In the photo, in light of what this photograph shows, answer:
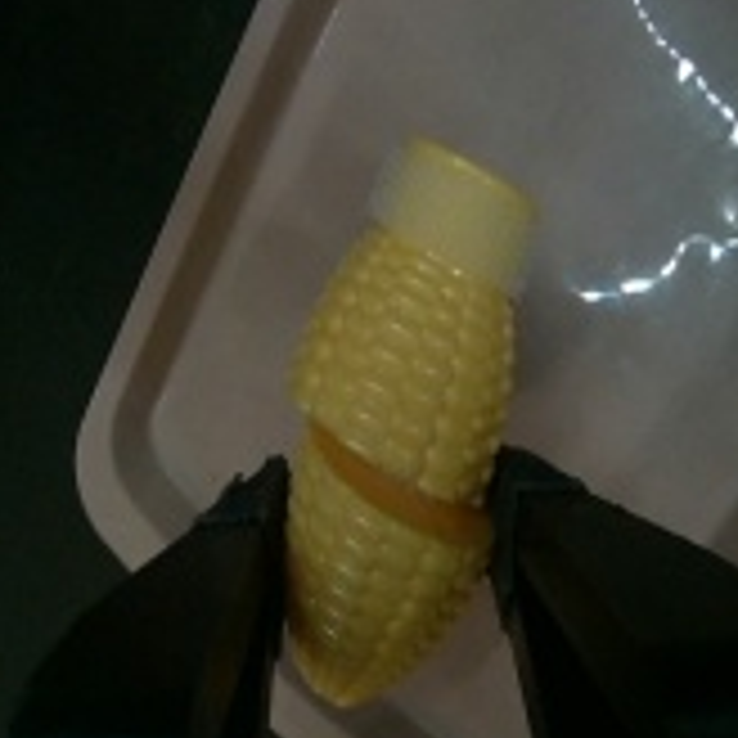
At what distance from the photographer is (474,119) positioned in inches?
6.17

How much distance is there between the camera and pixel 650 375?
0.534 ft

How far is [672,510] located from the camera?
16.6 centimetres

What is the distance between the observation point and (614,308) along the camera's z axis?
0.16 meters
